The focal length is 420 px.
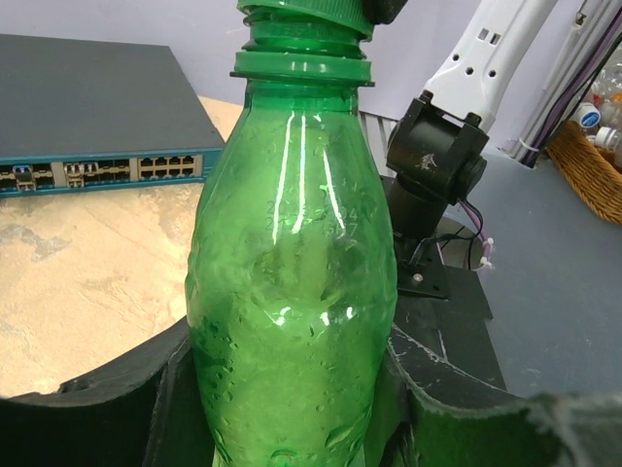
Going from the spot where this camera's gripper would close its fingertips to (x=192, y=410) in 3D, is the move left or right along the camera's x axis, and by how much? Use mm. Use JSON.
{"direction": "left", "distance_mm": 22}

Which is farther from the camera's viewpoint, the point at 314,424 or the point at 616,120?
the point at 616,120

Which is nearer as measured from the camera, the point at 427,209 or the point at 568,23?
the point at 427,209

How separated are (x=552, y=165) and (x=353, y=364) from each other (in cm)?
76.4

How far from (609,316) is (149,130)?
53.7 cm

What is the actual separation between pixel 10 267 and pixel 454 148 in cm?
38.0

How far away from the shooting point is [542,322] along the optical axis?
41.8 cm

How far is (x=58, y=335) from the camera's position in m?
0.30

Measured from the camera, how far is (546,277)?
0.48m

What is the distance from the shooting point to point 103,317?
1.045 feet

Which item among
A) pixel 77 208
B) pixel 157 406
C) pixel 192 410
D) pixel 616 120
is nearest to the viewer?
pixel 157 406

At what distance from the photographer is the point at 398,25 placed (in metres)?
0.62

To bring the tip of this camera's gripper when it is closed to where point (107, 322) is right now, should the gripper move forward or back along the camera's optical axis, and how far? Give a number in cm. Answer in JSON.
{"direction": "forward", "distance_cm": 16.8}

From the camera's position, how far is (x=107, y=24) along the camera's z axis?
0.63 metres

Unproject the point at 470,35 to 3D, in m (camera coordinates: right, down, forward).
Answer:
(0.134, -0.166, 0.349)

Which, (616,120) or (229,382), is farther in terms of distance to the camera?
(616,120)

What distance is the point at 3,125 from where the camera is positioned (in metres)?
0.40

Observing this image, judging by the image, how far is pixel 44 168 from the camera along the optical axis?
386 millimetres

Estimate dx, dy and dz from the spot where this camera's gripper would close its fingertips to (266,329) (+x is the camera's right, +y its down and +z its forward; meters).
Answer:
(-0.003, -0.006, -0.064)

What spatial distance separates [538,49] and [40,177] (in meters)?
0.68

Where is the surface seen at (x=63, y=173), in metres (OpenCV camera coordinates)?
(-0.235, -0.057, 0.397)

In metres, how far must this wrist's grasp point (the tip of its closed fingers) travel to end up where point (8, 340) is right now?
0.25

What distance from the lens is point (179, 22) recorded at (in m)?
0.62

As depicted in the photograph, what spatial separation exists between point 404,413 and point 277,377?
0.03 m

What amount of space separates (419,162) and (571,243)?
0.989 feet

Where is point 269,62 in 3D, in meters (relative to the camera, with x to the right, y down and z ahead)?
(-0.008, -0.032, 0.080)

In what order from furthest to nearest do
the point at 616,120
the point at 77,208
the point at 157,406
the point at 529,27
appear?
the point at 616,120
the point at 77,208
the point at 529,27
the point at 157,406
